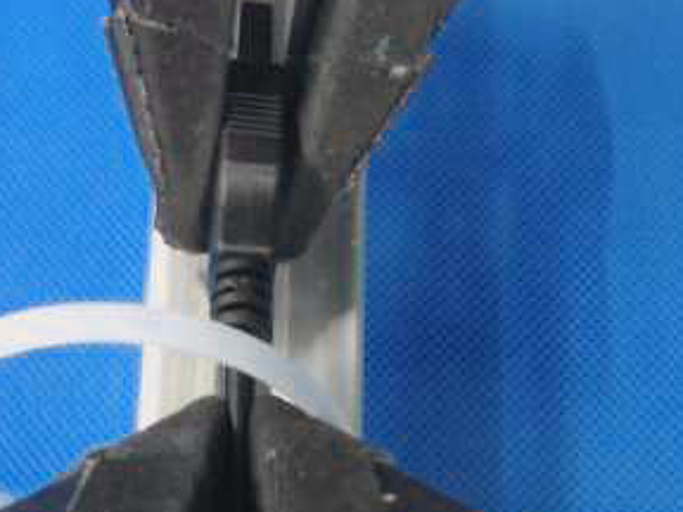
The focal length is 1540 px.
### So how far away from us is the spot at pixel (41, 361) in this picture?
228 mm

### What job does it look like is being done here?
A gripper seems to be handling a black cable and its connector along a pale rail.

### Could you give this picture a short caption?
Gripper jaws around a black cable connector

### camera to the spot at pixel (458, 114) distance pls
253 mm

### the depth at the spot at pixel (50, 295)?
233 mm

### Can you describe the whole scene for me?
Dark, worn gripper jaws come in from the top and bottom, with a black cable and its ribbed connector running between them. Behind the cable is a pale silvery rail, and a translucent white strip curves across it from the left. The background is a bright blue textured surface with a darker shadow on the right.

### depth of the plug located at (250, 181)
148 mm

